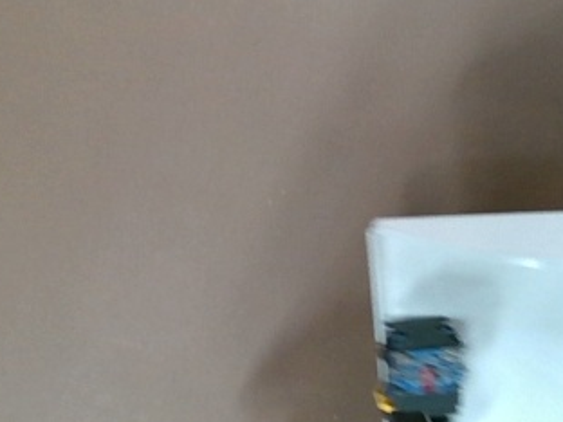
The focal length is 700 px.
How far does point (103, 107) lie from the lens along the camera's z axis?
440 mm

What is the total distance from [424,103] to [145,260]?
0.708ft

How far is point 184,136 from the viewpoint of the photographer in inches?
17.23

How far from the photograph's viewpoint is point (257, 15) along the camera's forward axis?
0.398m

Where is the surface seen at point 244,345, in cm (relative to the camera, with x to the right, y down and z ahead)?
(-2.7, 9.4, 49.7)

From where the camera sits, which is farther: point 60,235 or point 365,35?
point 60,235

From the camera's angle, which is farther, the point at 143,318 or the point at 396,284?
the point at 143,318

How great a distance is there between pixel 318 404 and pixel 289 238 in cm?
13.2

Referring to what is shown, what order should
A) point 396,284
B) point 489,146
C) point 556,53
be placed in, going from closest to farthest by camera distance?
point 396,284, point 556,53, point 489,146

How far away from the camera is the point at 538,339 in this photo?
0.286 meters

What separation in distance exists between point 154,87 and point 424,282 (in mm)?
223

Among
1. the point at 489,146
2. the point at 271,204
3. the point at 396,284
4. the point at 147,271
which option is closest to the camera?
the point at 396,284

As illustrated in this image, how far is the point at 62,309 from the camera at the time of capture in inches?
20.20

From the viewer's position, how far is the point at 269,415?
1.703ft

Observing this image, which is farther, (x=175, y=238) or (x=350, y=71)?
(x=175, y=238)

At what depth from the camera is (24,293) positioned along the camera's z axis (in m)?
0.513

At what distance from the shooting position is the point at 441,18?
0.382 m

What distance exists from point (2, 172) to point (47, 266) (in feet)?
0.248

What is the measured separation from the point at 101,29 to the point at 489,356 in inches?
11.32

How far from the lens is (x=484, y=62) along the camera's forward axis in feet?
1.272

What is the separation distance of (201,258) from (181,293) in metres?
0.032

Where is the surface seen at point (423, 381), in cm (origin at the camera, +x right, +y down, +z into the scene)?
(5.7, 6.9, 29.3)

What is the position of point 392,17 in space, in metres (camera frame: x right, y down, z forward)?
(0.061, -0.108, 0.386)
